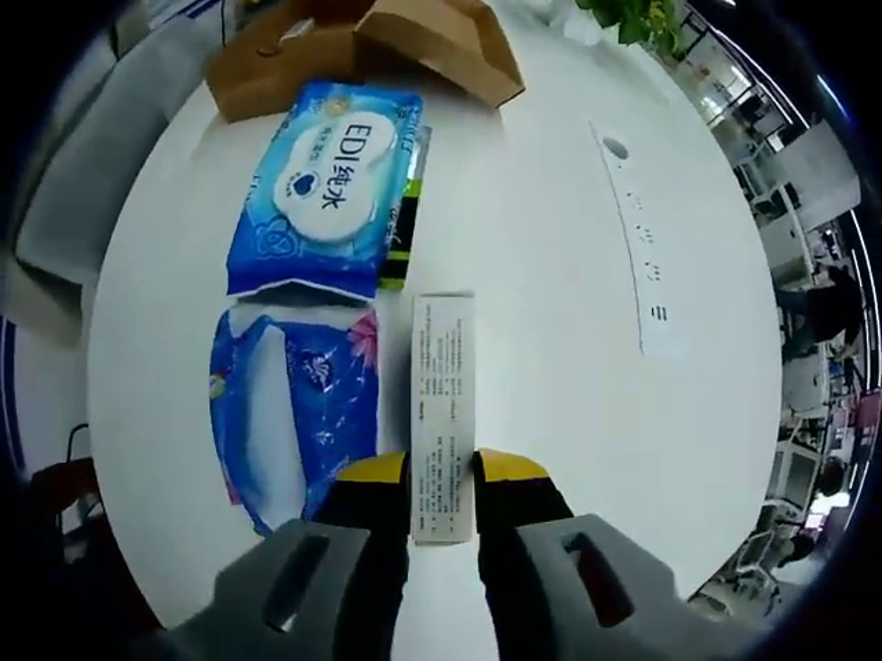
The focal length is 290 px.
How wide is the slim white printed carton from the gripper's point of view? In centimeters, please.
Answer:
2.8
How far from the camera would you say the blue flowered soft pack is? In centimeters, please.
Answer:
11.3
